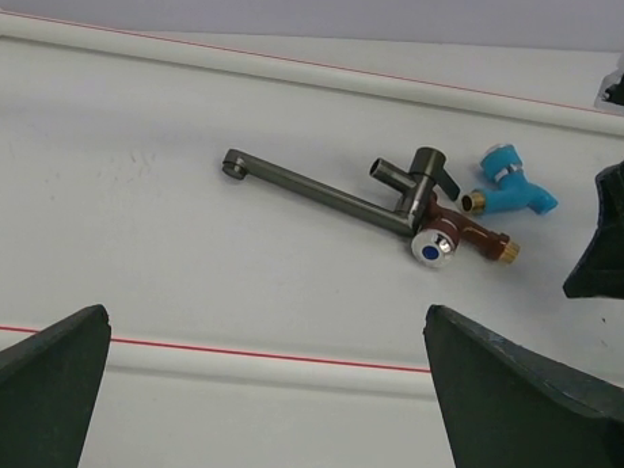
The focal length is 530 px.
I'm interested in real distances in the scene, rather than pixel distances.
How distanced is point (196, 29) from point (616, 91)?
47.9cm

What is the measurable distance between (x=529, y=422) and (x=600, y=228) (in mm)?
380

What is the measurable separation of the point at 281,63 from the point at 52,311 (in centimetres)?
38.3

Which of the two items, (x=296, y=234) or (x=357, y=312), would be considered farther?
(x=296, y=234)

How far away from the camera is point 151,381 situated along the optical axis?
37.4 cm

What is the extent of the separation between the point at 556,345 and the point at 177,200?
363 mm

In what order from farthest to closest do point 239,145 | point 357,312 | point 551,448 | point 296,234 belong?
1. point 239,145
2. point 296,234
3. point 357,312
4. point 551,448

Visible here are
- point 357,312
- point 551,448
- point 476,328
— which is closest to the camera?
point 551,448

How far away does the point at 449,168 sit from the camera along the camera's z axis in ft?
1.973

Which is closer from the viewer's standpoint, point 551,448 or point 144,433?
point 551,448

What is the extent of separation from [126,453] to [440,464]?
0.221 m

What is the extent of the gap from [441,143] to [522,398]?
22.07 inches

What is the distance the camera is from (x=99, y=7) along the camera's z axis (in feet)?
2.013

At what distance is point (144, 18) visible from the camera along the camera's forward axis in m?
0.640

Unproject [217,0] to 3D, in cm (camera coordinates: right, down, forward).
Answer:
(-11.5, -28.2, 64.7)

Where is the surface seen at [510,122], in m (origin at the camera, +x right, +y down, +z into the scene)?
(0.246, -0.138, 0.687)

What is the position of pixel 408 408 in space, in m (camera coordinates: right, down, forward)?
(0.074, 0.134, 0.407)

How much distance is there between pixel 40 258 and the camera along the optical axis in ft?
1.370

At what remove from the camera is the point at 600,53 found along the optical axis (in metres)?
0.864

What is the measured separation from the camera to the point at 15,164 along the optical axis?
1.553 feet

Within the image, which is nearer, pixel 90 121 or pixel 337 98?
pixel 90 121

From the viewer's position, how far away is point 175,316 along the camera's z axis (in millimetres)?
413

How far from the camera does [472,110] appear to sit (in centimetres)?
68.3
